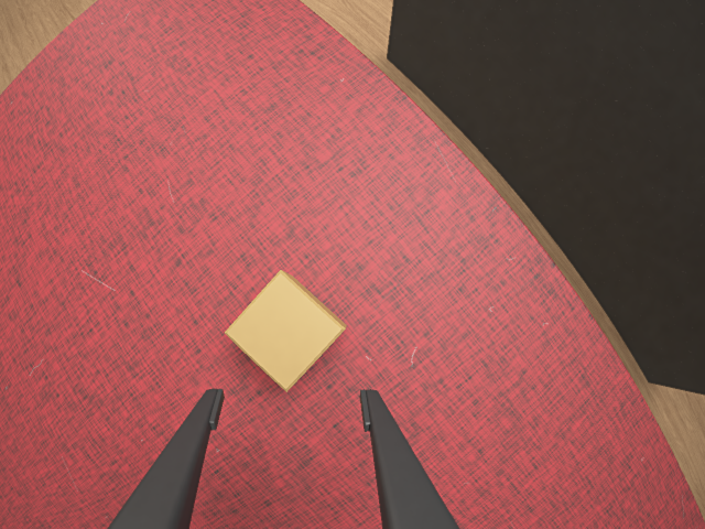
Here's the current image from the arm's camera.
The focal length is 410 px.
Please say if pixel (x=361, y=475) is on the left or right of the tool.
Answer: right
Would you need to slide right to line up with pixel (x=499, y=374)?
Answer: Yes.
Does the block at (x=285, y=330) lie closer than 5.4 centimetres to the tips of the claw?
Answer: No.
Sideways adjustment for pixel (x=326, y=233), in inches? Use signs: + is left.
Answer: -0.7
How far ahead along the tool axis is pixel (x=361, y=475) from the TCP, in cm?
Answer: 6.0
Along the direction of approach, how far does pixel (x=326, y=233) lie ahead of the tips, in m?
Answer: 0.147
